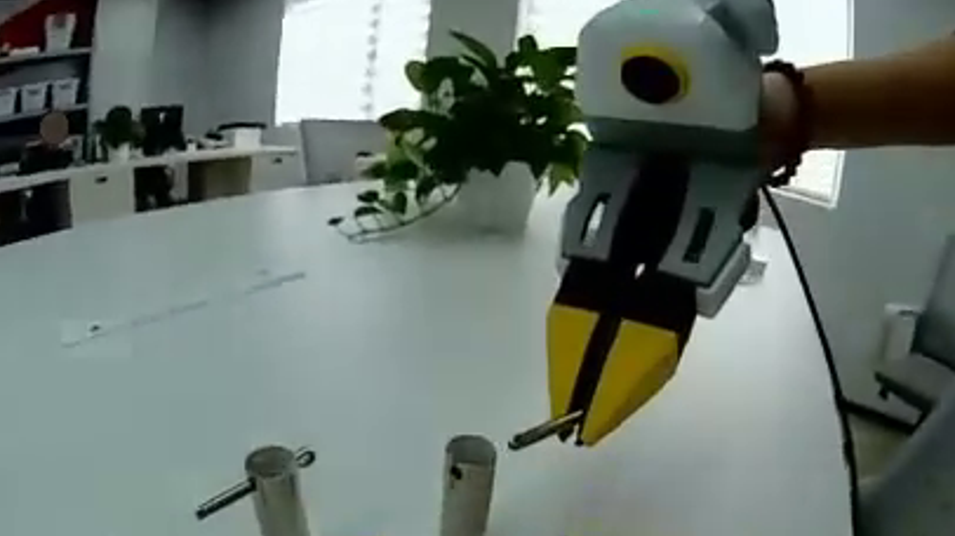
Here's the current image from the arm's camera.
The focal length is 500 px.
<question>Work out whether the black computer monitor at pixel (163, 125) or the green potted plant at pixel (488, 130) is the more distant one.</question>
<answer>The black computer monitor.</answer>
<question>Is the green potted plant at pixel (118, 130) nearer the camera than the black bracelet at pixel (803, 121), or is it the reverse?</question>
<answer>The black bracelet.</answer>
